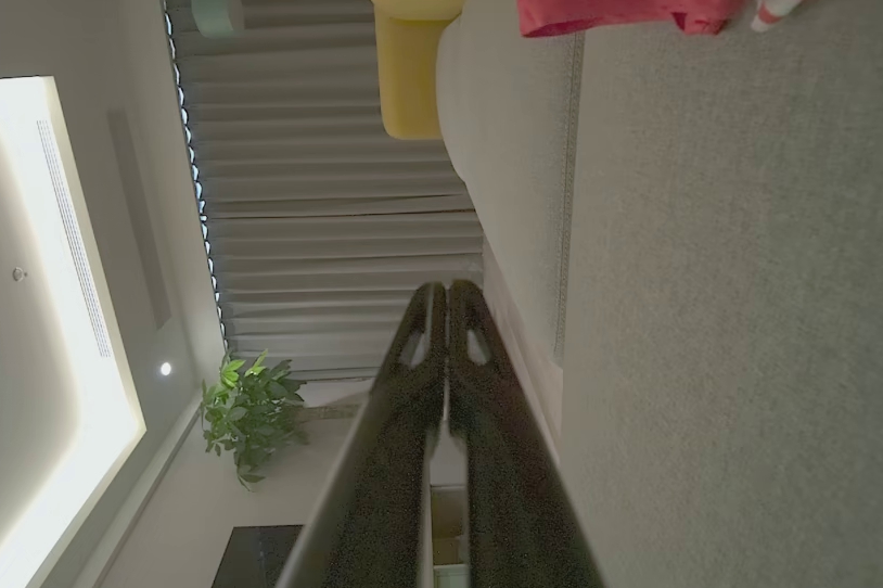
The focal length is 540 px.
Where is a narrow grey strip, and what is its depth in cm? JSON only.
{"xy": [43, 124], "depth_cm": 268.7}
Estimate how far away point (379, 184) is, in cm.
369.5
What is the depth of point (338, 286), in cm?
395.8
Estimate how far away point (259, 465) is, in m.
3.39
